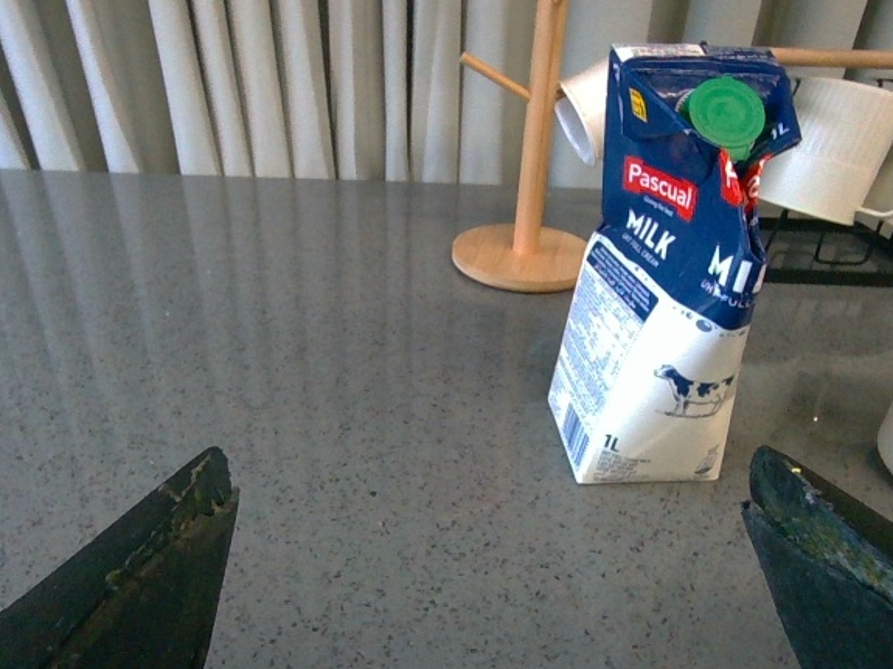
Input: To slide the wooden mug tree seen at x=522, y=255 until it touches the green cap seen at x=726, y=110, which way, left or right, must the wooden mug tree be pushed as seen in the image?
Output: Right.
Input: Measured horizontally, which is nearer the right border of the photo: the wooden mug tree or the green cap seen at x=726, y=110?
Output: The green cap.
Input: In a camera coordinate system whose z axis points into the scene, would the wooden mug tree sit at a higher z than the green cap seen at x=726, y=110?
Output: Yes.
